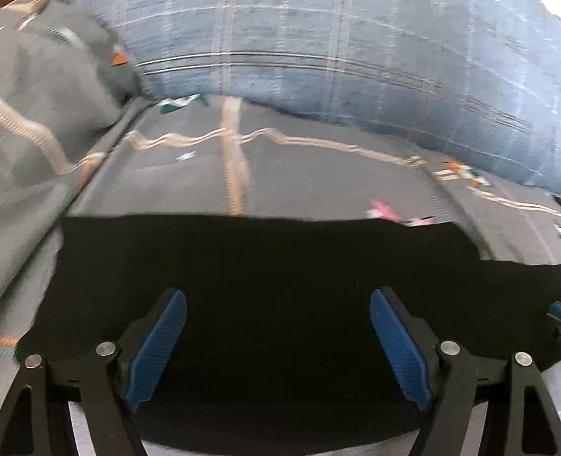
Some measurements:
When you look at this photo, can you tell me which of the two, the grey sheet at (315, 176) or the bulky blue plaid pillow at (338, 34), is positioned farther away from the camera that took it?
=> bulky blue plaid pillow
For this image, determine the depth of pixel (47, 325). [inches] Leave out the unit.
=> 3.7
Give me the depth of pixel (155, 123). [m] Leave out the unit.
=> 0.291
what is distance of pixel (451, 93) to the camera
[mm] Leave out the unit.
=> 365
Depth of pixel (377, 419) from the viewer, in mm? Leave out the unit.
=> 105
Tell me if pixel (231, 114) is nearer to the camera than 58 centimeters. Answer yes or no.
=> Yes.
